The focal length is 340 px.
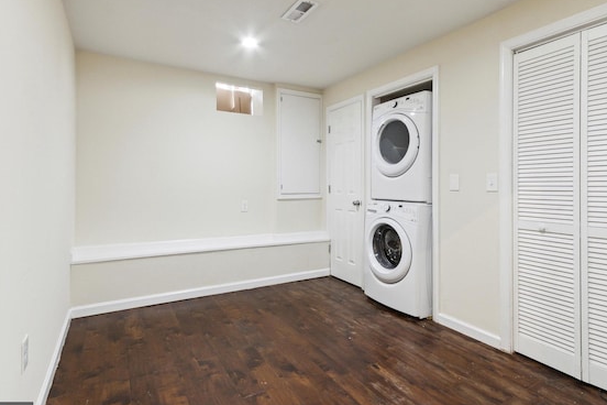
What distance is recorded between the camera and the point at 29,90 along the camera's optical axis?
4.63 ft

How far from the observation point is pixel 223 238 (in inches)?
153

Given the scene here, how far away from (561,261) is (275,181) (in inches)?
115

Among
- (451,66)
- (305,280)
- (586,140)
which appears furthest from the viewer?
(305,280)

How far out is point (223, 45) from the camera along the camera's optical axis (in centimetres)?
291

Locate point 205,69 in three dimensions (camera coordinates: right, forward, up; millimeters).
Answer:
(-1042, 3569, 1408)

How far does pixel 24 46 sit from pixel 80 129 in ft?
6.74

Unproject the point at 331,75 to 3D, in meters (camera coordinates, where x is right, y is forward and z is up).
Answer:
(0.31, 3.71, 1.41)

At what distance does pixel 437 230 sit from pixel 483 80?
3.86ft

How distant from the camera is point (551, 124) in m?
2.04

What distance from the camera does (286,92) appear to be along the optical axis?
4093 millimetres

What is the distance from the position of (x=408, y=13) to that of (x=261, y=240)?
2652 millimetres

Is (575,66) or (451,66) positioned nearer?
(575,66)

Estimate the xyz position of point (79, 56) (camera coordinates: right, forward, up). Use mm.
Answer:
(-2062, 3119, 1346)

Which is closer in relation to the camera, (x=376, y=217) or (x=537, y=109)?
(x=537, y=109)

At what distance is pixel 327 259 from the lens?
4.14 m

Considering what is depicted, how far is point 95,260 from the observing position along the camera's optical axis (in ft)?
9.50

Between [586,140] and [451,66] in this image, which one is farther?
[451,66]

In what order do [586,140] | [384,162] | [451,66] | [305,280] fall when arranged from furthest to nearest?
[305,280], [384,162], [451,66], [586,140]

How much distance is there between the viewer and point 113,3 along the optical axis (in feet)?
7.32

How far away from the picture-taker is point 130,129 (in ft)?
11.1

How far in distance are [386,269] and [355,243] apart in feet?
2.21

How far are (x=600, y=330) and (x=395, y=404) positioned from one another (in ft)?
3.96
